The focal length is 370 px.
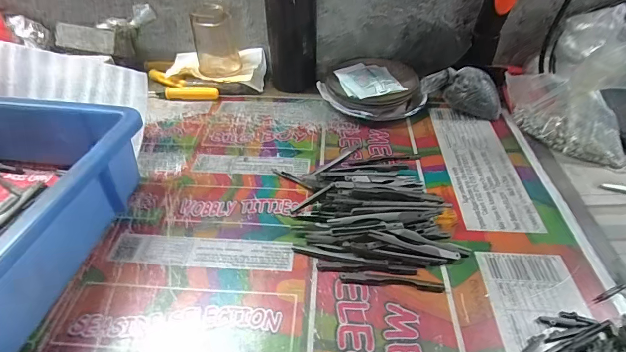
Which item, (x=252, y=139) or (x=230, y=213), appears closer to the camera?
(x=230, y=213)

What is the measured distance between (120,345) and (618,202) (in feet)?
1.49

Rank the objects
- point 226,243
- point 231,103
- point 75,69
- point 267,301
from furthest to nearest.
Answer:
point 231,103
point 75,69
point 226,243
point 267,301

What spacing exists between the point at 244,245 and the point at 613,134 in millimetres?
400

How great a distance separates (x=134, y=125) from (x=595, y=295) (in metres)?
0.40

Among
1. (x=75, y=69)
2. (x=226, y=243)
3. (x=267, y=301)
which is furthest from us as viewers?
(x=75, y=69)

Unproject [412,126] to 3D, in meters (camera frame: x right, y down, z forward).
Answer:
(0.122, -0.062, 0.452)

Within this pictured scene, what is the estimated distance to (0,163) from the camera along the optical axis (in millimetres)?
375

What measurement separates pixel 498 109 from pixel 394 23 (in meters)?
0.18

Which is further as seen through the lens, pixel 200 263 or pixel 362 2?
pixel 362 2

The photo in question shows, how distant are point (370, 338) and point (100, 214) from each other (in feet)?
0.79

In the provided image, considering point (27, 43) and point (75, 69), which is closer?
point (75, 69)

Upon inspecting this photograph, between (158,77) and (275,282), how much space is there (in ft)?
1.20

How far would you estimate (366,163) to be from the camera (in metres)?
0.39

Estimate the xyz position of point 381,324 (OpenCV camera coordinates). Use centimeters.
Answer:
(4.9, 10.7, 26.4)

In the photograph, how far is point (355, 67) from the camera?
492mm

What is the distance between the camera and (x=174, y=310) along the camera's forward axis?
0.888 feet

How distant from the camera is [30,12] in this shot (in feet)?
1.70

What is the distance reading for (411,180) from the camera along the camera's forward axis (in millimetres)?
365

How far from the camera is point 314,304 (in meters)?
0.28

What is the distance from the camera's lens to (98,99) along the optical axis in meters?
0.40

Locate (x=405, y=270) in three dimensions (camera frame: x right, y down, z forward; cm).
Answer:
(7.4, 7.6, 29.4)

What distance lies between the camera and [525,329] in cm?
26.0
